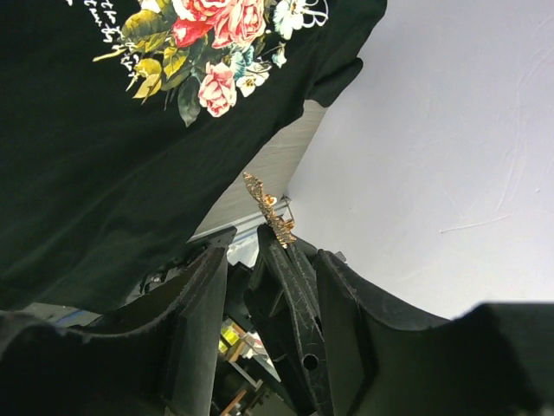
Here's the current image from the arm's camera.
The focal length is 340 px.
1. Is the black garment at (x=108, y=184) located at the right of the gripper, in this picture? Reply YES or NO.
NO
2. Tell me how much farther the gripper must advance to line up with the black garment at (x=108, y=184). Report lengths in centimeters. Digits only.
13.7
